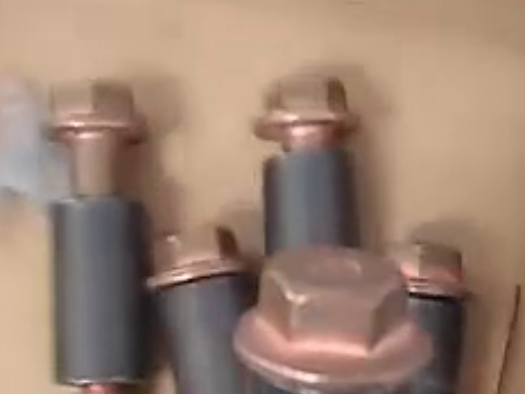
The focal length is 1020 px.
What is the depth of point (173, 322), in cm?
21.7
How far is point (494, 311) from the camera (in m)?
0.224
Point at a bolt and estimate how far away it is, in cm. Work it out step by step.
Position in the image: (306, 107)
Edge pixels: (261, 117), (347, 106)
Apparent size = sqrt((347 - 261)^2 + (117 - 106)^2) = 87 px
Physical size ≈ 1.9 cm
Distance = focal length * physical size / apparent size = 1020 * 1.9 / 87 = 22.3 cm
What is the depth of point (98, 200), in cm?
22.0
